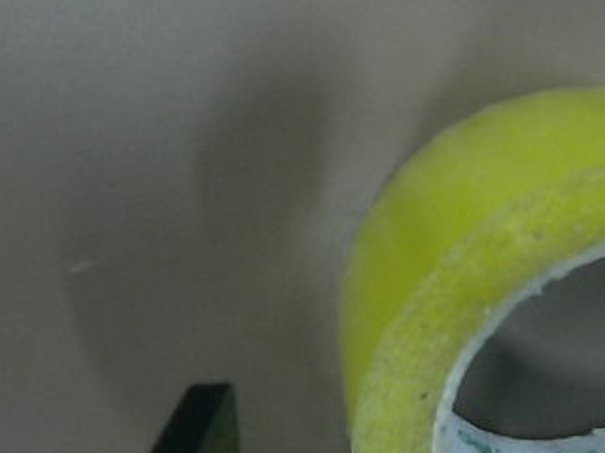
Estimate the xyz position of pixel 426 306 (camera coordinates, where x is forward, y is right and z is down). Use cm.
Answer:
(15.1, 2.1, 1.4)

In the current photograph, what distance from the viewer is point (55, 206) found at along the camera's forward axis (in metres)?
0.19

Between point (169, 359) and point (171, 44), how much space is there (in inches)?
2.83

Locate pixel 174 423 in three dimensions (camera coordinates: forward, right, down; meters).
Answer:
(0.133, -0.018, 0.028)

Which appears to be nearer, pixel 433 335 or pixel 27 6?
pixel 433 335

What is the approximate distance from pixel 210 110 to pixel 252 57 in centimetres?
1.4

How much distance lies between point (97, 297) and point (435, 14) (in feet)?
0.31

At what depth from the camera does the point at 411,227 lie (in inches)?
6.54

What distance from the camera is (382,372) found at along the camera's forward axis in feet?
0.51

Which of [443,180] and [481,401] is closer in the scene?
[443,180]

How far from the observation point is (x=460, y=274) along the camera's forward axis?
14.9cm

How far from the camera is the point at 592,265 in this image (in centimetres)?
20.4

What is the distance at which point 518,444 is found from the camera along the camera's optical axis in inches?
8.67

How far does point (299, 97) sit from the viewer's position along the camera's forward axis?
18.5 centimetres

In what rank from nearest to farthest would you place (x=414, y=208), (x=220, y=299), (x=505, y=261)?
1. (x=505, y=261)
2. (x=414, y=208)
3. (x=220, y=299)

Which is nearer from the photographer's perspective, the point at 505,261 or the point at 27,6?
the point at 505,261

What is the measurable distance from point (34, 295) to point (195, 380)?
40mm

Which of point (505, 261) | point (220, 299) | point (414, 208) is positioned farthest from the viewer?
point (220, 299)

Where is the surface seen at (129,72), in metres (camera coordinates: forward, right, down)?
(0.182, -0.034, -0.031)

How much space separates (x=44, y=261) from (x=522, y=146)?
103 millimetres

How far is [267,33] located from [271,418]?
92mm

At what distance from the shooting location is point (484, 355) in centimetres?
21.2

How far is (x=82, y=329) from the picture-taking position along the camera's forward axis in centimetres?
20.4
